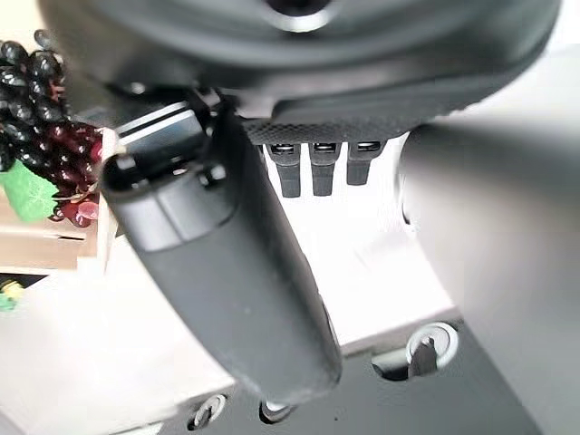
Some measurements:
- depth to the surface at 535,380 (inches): 6.9
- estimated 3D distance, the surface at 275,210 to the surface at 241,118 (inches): 1.0
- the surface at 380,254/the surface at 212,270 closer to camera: surface at 212,270
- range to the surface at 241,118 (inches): 2.8
